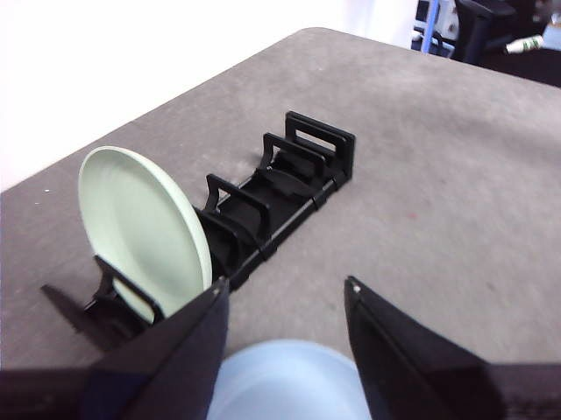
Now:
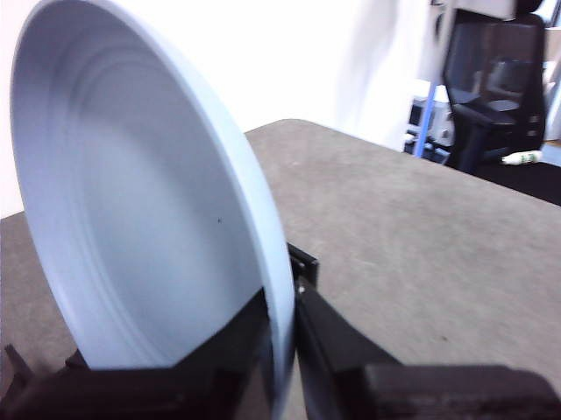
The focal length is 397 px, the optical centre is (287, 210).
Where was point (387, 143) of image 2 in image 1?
[397, 41]
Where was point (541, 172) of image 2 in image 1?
[543, 59]
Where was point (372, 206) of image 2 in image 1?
[389, 98]
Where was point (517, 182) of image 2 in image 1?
[519, 69]
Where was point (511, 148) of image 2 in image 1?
[512, 35]
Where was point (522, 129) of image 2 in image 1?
[526, 16]
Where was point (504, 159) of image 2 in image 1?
[507, 47]
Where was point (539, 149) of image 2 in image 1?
[541, 33]
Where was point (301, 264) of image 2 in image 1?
[344, 139]
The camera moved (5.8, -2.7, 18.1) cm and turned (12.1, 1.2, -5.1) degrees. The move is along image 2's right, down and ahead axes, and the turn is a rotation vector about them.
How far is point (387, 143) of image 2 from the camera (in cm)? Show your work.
Match in image 1: (397, 41)
Lens distortion: small
Corrected for the turn = (397, 41) rotated by (-12.1, -1.2, 5.1) degrees = (392, 143)
Disparity in x = 392 - 387 = 5 px, too small to triangulate
Estimated depth ~ 145.2 cm
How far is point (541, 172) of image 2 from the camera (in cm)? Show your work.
Match in image 1: (543, 59)
Lens distortion: small
Corrected for the turn = (543, 59) rotated by (-12.1, -1.2, 5.1) degrees = (527, 171)
Disparity in x = 527 - 541 = -14 px
Pixels from centre = 527 - 287 = 240 px
Depth = (focal length * move right - pixels from centre * move ahead) / disparity = (397 * 5.8 - 240 * 18.1) / (-14) = (2302.6 - 4344) / (-14) = -2041.4 / (-14) = 145.8 cm
